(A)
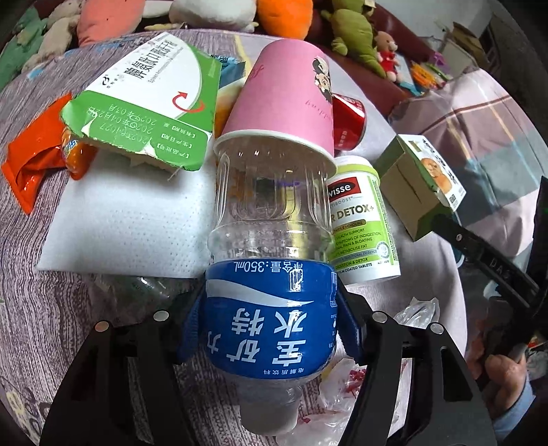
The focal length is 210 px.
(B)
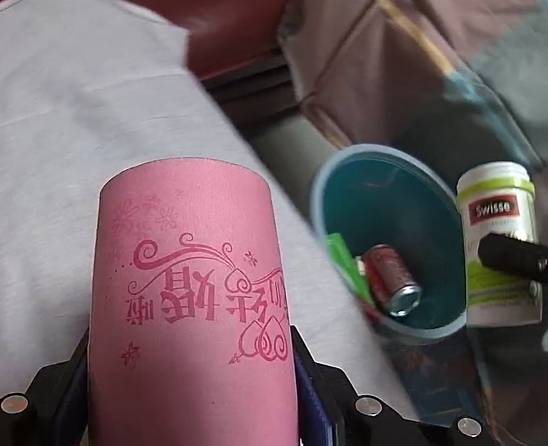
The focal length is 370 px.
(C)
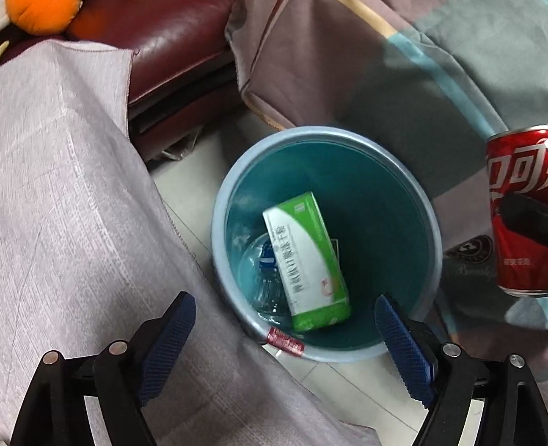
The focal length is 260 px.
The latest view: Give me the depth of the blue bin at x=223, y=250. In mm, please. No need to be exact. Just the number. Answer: 203
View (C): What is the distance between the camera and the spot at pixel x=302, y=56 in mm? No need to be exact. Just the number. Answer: 266
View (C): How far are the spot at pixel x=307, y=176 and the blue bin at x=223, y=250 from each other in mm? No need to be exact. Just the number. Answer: 163
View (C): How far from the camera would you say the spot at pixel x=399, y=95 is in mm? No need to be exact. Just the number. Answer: 216
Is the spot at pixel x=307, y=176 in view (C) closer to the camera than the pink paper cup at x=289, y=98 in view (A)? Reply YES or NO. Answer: NO
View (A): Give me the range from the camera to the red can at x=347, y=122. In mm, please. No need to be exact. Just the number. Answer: 168
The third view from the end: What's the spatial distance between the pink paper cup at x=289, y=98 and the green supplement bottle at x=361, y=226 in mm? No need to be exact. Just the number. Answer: 83
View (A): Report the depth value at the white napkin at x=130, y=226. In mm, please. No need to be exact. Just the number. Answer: 82
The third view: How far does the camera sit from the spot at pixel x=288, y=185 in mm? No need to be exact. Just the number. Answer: 330
